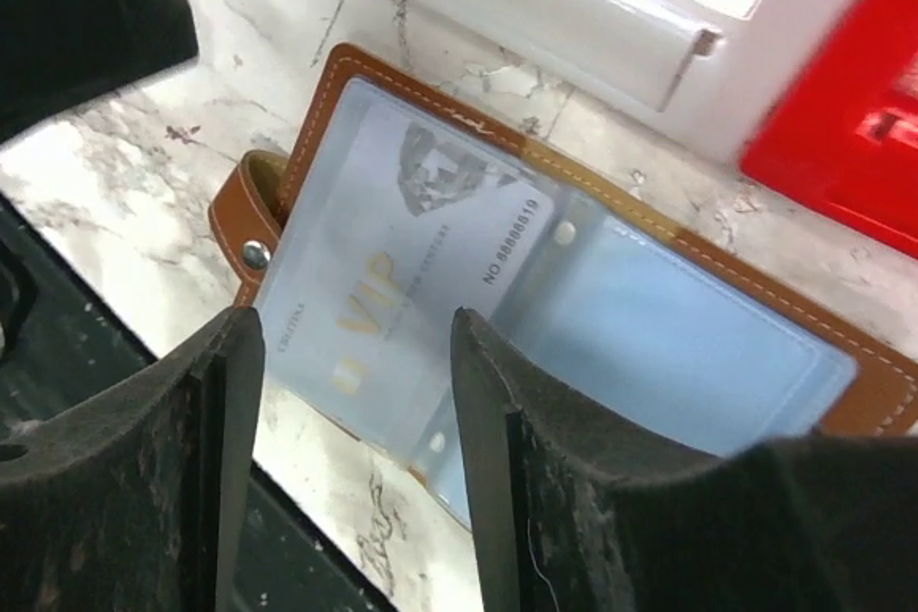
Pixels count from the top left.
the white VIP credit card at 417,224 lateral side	Right.
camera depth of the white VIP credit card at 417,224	18.3 centimetres.
